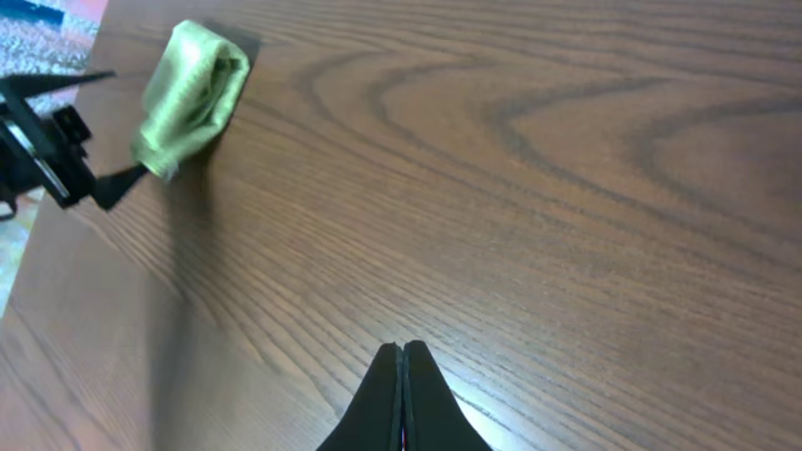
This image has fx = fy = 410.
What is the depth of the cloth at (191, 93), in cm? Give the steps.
Real size ≈ 15.7 cm
Opposite edges: (154, 172), (219, 37)
Size in pixels = √((219 − 154)² + (172 − 37)²) = 150 px
Depth = focal length × real size / size in pixels = 410 × 15.7 / 150 = 42.9 cm
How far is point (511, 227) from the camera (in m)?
0.265
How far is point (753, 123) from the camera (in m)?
0.210
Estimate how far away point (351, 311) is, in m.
0.319
